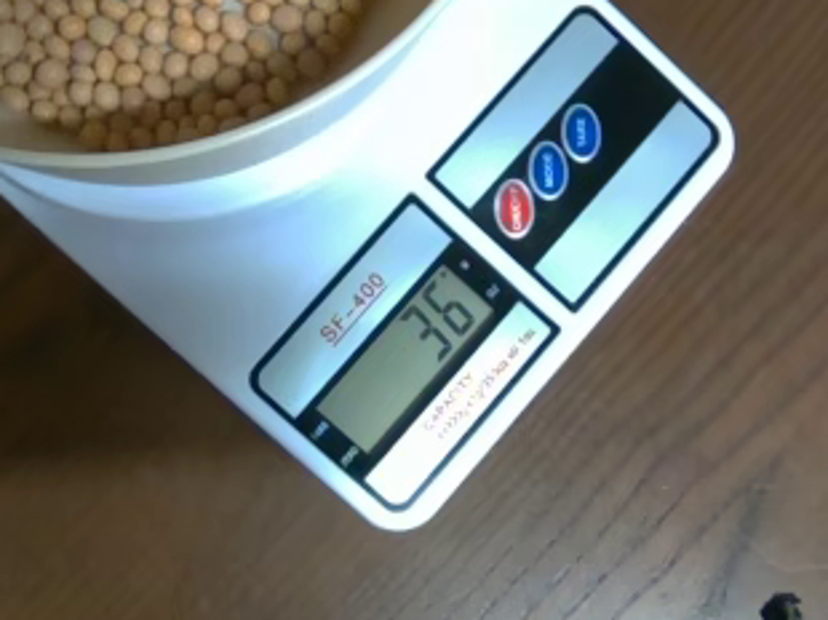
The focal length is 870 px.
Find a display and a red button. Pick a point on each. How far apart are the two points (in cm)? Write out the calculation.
Display: at (439, 322), depth ≈ 23.8 cm
Red button: at (511, 196), depth ≈ 24.2 cm
Difference in the image plane ≈ 4.1 cm
Depth difference = 24.2 − 23.8 = 0.4 cm
Total distance = √(difference in the image plane² + depth difference²) = √(4.1² + 0.4²) = 4.1 cm
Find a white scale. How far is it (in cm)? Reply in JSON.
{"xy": [380, 305], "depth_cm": 23.7}
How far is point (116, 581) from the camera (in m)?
0.25
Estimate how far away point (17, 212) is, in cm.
25.8
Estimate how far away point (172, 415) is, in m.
0.25
